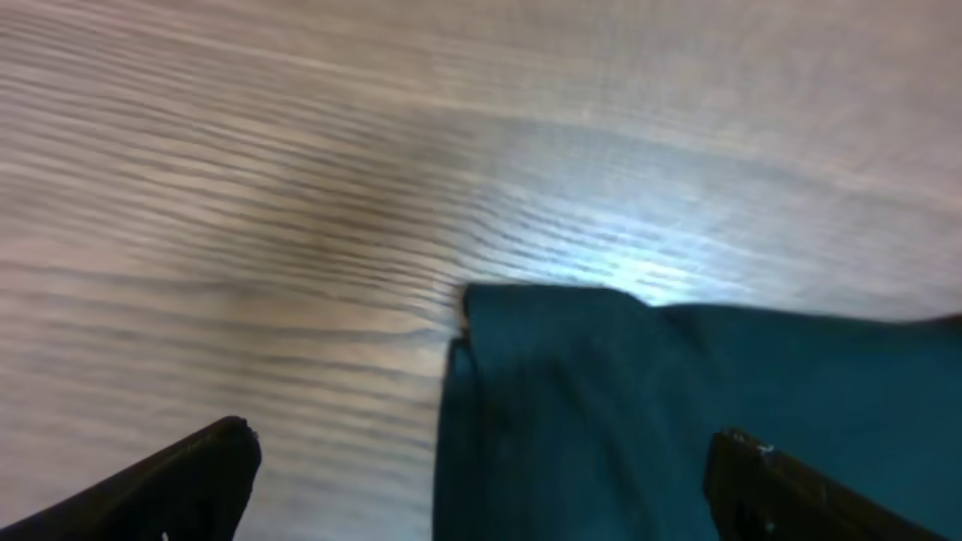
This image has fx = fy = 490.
the dark cloth seen at (598, 382) along-axis offset from the fingertips:
7.0 cm.
required lateral move for the dark cloth seen at (598, 382):
Right.
